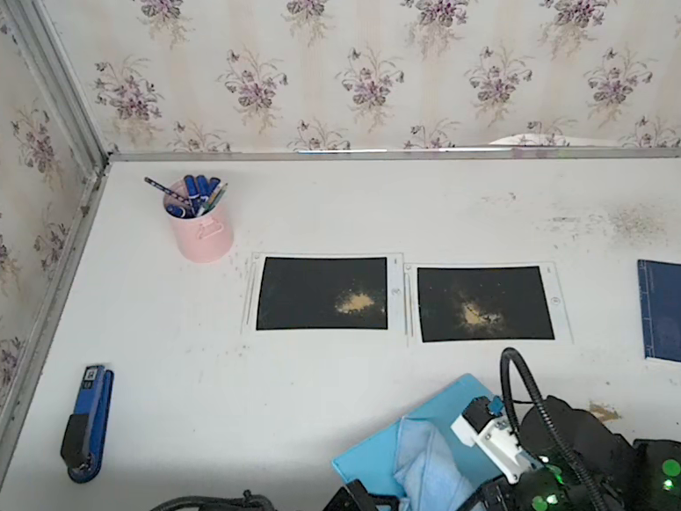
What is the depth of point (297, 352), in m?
0.98
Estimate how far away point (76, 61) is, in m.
1.10
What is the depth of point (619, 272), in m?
1.07
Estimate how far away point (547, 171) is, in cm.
125.5
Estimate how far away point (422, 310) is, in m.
1.01
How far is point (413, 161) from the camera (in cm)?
125.1
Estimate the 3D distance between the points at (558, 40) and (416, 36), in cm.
24.7
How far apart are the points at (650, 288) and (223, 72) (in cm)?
81.5
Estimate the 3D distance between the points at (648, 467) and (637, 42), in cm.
78.0
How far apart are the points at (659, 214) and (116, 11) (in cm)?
99.2
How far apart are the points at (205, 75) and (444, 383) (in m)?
0.68
